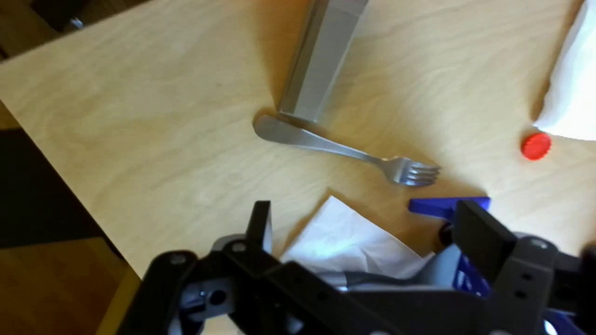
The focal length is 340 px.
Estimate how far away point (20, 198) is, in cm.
91.5
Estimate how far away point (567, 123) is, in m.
0.36
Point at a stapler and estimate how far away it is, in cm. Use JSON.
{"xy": [323, 60], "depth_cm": 27.2}
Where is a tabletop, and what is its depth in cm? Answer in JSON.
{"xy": [186, 121], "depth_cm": 32.5}
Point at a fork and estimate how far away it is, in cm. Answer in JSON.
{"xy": [340, 149], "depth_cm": 35.2}
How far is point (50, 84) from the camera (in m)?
0.30
